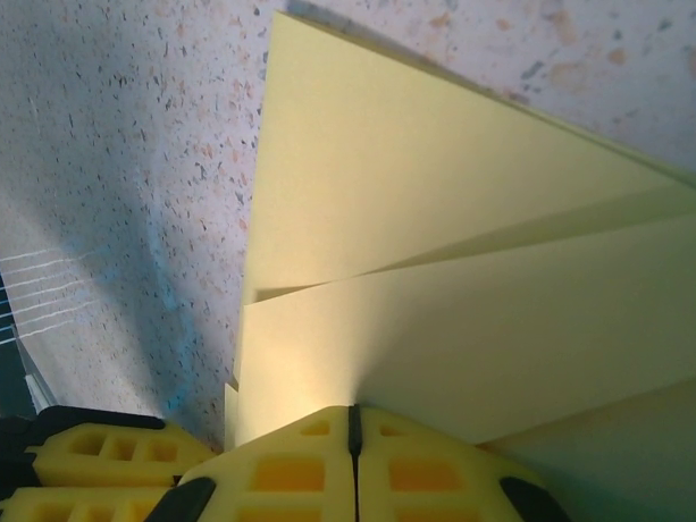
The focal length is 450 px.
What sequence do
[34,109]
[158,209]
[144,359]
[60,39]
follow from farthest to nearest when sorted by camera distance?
[34,109]
[144,359]
[60,39]
[158,209]

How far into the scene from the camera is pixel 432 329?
0.072m

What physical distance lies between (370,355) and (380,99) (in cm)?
4.6

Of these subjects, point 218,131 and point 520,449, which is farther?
point 218,131

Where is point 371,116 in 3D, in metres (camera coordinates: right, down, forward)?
(0.004, -0.023, 0.069)

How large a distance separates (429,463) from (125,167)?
0.138 m

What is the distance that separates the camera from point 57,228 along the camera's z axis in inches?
9.88

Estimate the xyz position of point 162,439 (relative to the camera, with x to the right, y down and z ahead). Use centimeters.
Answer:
(-6.3, 6.1, 14.9)

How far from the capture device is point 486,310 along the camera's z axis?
0.064 m

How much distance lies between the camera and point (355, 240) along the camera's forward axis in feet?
0.258

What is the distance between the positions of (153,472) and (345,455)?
0.096m

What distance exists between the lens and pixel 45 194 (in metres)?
0.250

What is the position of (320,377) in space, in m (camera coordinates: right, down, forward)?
(-0.006, 0.026, 0.098)

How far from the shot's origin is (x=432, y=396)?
7.6cm

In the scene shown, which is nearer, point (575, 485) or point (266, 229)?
point (575, 485)

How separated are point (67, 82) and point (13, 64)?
84 mm

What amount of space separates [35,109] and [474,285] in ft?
0.798

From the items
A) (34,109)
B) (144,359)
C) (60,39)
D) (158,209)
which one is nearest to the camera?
(158,209)

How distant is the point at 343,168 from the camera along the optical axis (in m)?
0.077

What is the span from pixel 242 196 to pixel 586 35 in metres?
0.077

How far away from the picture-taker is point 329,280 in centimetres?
8.7

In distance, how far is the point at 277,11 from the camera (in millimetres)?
80

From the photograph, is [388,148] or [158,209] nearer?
[388,148]
